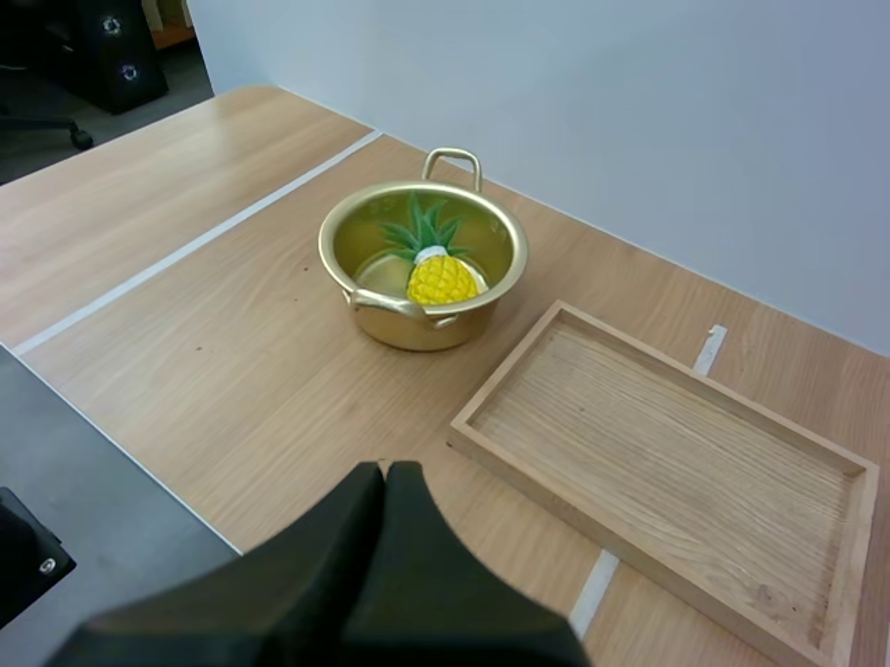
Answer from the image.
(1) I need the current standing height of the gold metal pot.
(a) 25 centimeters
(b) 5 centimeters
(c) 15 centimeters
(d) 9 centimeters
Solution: (d)
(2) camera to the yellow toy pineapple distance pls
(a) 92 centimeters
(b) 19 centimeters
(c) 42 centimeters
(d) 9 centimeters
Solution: (c)
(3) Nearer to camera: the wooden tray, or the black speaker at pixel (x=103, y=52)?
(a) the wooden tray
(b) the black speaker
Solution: (a)
